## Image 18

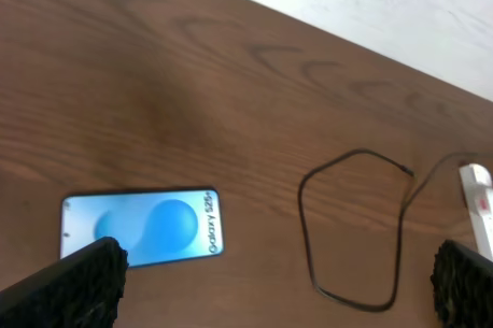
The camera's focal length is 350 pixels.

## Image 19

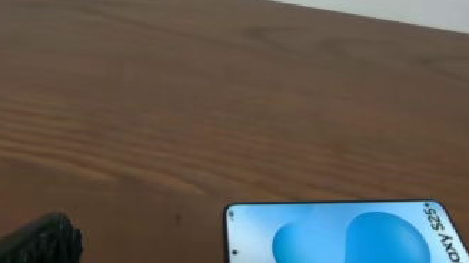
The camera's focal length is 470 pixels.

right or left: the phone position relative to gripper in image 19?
Right
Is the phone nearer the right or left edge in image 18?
Left
